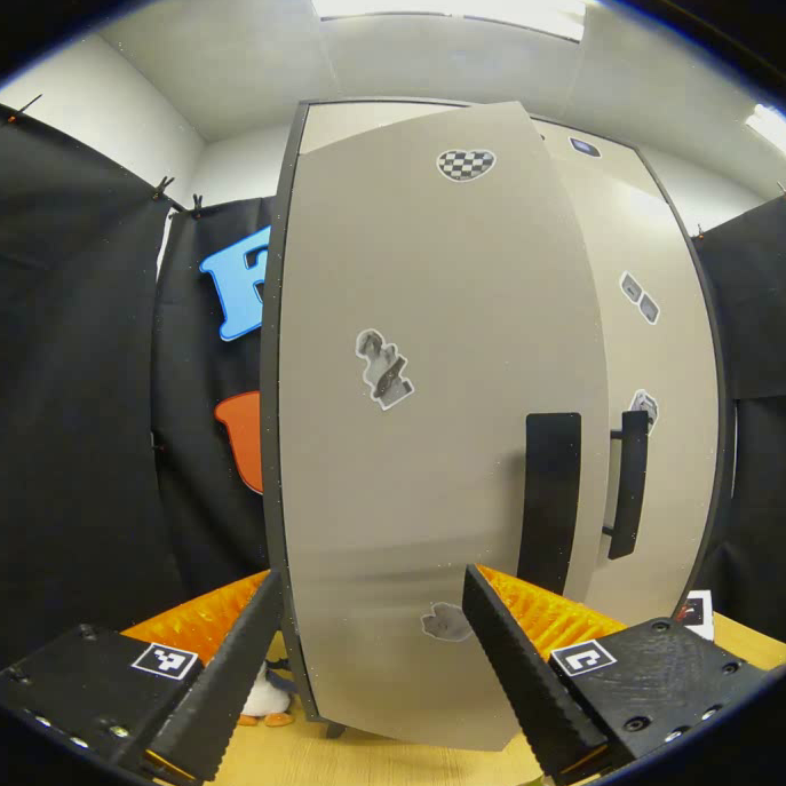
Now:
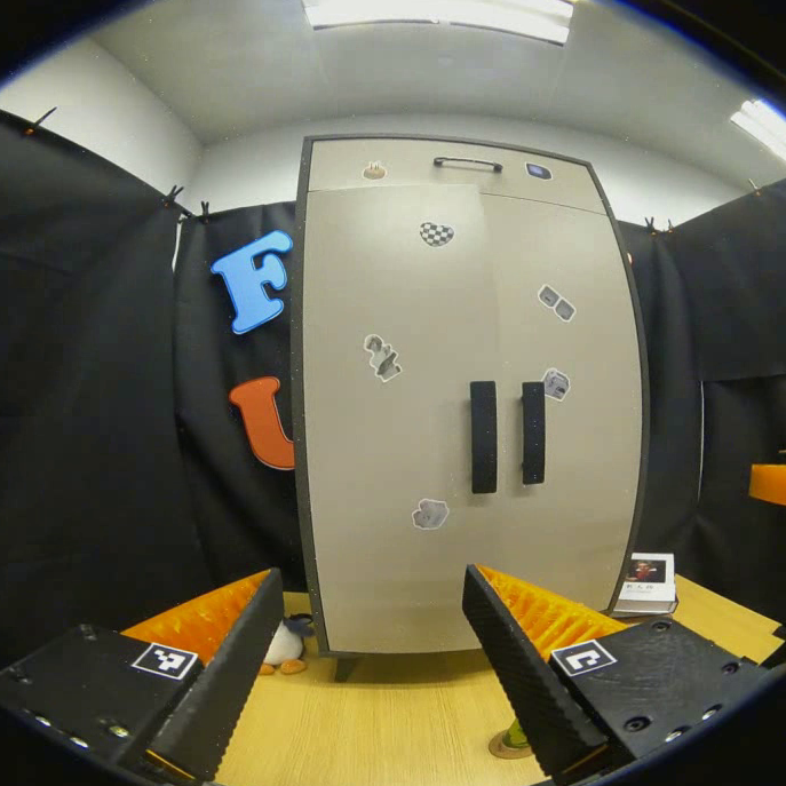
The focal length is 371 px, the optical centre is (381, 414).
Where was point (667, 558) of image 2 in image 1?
[704, 596]
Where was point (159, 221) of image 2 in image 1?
[146, 214]
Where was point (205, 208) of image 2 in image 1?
[197, 202]
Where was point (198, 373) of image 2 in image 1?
[181, 385]
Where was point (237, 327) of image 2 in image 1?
[225, 333]
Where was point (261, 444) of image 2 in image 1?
[248, 468]
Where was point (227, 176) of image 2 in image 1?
[227, 173]
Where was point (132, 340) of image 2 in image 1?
[105, 344]
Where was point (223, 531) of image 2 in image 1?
[208, 562]
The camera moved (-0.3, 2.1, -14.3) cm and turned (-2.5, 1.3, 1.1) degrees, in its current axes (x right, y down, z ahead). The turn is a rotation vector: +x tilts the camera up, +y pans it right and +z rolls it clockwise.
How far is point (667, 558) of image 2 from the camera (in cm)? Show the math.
In image 1: (704, 596)
Lens distortion: too large to triangulate
Depth ≈ 58.7 cm
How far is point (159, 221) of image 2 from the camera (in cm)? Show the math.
In image 1: (146, 214)
Lens distortion: too large to triangulate
Depth ≈ 76.8 cm
